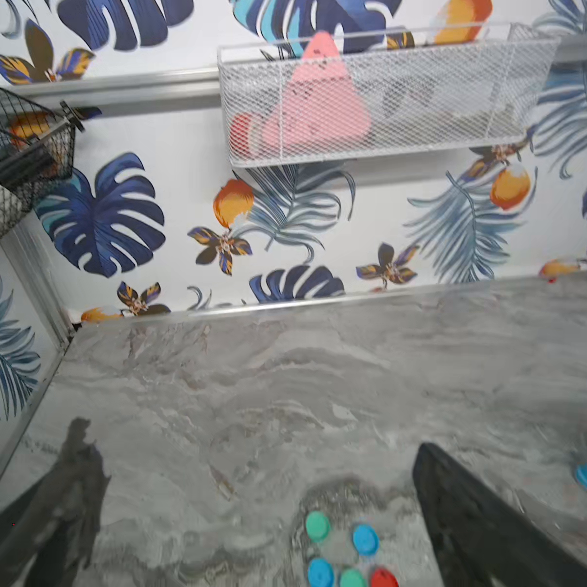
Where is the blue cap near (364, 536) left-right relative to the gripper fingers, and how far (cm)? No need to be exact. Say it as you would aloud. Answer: right eleven centimetres
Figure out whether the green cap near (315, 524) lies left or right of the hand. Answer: right
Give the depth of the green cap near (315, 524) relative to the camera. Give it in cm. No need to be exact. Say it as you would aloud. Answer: thirty-six centimetres
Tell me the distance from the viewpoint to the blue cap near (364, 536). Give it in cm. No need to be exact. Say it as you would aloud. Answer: thirty-five centimetres
